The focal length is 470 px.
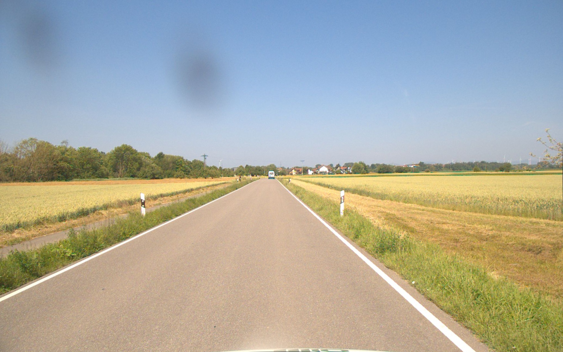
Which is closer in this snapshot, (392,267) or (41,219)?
(392,267)

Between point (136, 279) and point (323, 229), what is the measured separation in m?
7.16

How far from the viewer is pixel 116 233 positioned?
12.1 meters

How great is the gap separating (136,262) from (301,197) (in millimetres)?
23506

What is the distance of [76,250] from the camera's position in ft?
32.2

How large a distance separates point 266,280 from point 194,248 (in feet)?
12.0

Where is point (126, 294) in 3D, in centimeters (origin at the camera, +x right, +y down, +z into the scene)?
(-217, 157, 643)

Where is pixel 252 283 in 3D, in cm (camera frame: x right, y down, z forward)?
(-48, 151, 681)

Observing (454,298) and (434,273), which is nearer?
(454,298)

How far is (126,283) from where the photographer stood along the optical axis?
23.2 ft

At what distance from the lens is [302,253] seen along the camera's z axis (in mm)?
9502

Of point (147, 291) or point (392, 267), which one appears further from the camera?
point (392, 267)

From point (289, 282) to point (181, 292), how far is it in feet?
5.11

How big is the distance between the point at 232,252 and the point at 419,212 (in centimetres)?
1859

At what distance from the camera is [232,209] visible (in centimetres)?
2246

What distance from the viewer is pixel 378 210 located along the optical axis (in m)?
25.6

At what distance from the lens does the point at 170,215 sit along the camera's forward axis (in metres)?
18.4

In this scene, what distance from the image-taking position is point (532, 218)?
20.3 m

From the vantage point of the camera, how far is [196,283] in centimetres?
688

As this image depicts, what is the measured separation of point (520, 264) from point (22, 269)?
1041 cm

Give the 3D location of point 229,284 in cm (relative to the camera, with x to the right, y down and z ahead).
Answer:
(-79, 148, 663)

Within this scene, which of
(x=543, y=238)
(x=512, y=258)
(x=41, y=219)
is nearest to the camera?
(x=512, y=258)

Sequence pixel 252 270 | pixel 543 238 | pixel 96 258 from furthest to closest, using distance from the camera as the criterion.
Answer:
pixel 543 238 > pixel 96 258 > pixel 252 270
